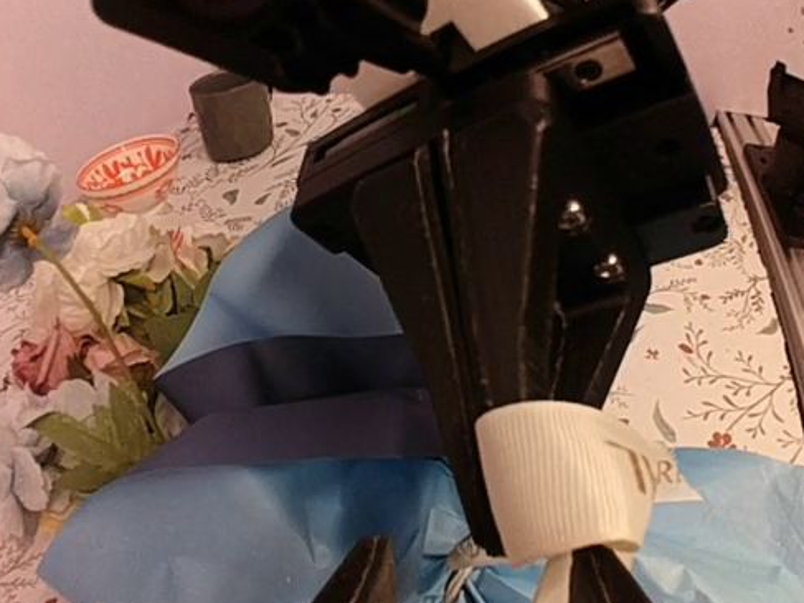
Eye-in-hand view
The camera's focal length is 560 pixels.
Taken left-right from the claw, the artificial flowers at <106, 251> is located nineteen centimetres left.
